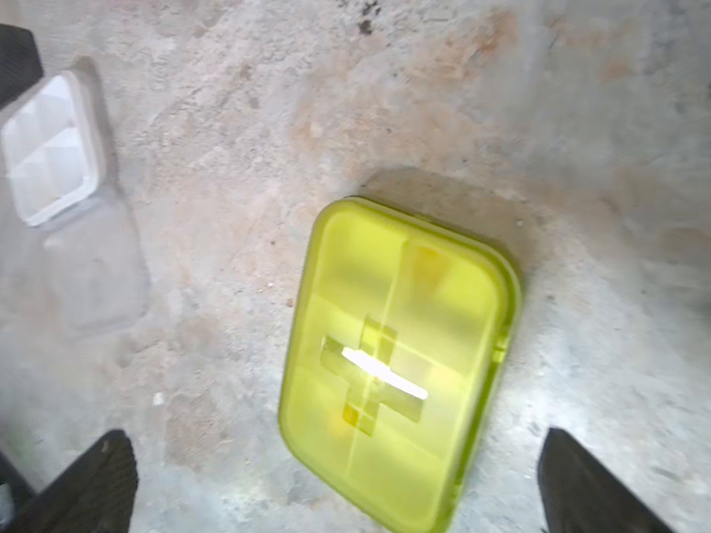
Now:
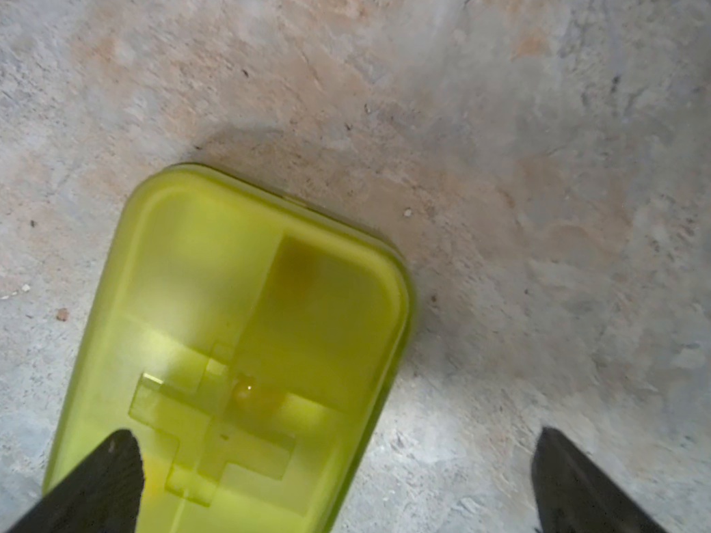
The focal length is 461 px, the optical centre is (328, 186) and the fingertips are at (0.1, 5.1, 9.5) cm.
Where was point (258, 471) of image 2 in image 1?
[401, 412]
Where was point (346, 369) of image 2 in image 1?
[464, 346]
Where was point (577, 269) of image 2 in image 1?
[699, 270]
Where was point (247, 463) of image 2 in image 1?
[393, 405]
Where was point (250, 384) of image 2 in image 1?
[399, 353]
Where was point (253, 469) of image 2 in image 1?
[398, 410]
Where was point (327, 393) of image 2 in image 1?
[452, 362]
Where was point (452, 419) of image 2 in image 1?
[584, 411]
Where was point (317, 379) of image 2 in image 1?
[445, 351]
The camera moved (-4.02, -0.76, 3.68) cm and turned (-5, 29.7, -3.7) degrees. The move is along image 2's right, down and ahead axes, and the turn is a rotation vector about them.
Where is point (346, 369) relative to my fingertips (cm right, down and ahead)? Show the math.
In image 1: (464, 346)
Lens distortion: small
Without the rotation = (464, 346) rotated by (5, -29.7, 3.7) degrees = (210, 301)
Shift in x = 210 − 346 = -136 px
Pixels from centre = 210 − 328 = -118 px
Depth = (focal length × move right − pixels from centre × move ahead) / shift = (461 × (-4.02) − (-118) × 3.68) / (-136) = (-1853.22 − (-434.24)) / (-136) = -1418.98 / (-136) = 10.4 cm
Right of the camera ≈ 0.4 cm
Down from the camera ≈ 3.8 cm
From the fingertips = (right, down, depth) − fingertips = (0.4, 3.8, 10.4) − (0.1, 5.1, 9.5) = (0.3, -1.3, 0.9) cm
Would the fingertips close on that exact spot? maybe
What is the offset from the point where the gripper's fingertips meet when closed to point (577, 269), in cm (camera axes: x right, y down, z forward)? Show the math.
In image 1: (699, 270)
Lens distortion: small
Without the rotation = (699, 270) rotated by (5, -29.7, 3.7) degrees = (397, 227)
Shift in x = 397 − 577 = -180 px
Pixels from centre = 397 − 328 = 69 px
Depth = (focal length × move right − pixels from centre × move ahead) / shift = (461 × (-4.02) − 69 × 3.68) / (-180) = (-1853.22 − 253.92) / (-180) = -2107.14 / (-180) = 11.7 cm
Right of the camera = (x − centre x) × depth / focal length = (577 − 328) × 11.7 / 461 = 6.3 cm
Down from the camera = (y − centre y) × depth / focal length = (269 − 186) × 11.7 / 461 = 2.1 cm
From the fingertips = (right, down, depth) − fingertips = (6.3, 2.1, 11.7) − (0.1, 5.1, 9.5) = (6.2, -3.0, 2.2) cm
Would the fingertips close on that exact spot? no
